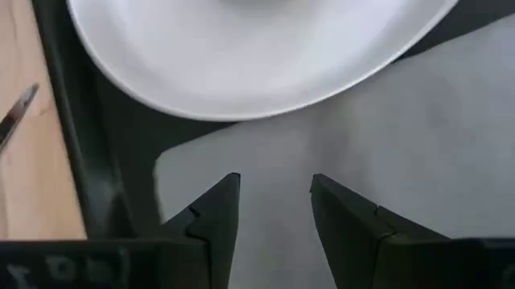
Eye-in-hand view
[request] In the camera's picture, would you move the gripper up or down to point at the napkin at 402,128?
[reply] Up.
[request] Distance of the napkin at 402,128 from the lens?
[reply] 13.0 centimetres.
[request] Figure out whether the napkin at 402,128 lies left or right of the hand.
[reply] Right.
